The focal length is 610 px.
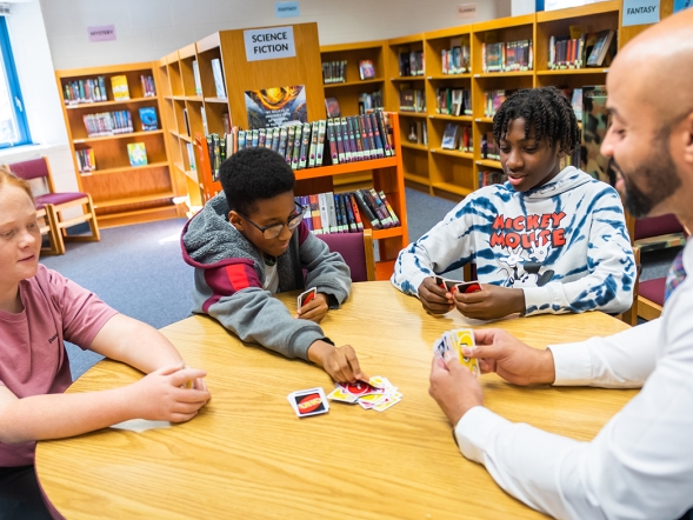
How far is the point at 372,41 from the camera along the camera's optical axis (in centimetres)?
869

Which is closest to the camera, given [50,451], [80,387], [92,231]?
[50,451]

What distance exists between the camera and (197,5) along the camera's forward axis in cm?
797

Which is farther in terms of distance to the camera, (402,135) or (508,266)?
(402,135)

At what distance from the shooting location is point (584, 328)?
5.33 feet

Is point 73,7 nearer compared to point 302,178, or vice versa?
point 302,178

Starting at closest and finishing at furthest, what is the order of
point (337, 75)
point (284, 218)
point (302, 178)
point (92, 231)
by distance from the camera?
point (284, 218) < point (302, 178) < point (92, 231) < point (337, 75)

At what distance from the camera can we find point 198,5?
798 centimetres

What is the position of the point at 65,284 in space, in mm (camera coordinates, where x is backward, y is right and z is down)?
(-1699, -787, 67)

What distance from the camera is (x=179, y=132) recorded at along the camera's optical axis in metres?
7.38

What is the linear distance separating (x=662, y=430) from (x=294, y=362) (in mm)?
981

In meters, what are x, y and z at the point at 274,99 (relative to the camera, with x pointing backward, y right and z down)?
(-3.96, -0.47, -1.05)

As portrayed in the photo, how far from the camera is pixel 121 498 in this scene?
1078 millimetres

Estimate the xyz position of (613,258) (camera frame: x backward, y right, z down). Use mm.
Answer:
(-1783, 786, -5)

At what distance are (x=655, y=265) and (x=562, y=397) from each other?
3.94m

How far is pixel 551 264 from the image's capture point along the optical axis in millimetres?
2000

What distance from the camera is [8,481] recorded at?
54.7 inches

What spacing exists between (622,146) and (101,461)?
3.59ft

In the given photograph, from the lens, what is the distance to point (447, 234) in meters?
2.20

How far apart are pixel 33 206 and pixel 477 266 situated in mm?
1440

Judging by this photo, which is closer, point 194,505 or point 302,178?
point 194,505

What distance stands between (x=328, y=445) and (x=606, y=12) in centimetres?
512

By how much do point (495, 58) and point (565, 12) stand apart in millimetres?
1309
